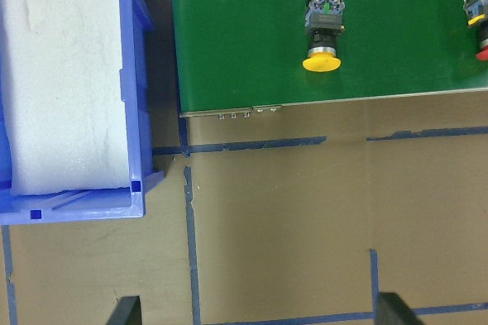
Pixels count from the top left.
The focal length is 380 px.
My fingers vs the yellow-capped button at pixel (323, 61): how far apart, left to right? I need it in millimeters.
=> Roughly 92 mm to the right.
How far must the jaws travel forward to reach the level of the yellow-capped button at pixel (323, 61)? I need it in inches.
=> Estimated 10.3 in.
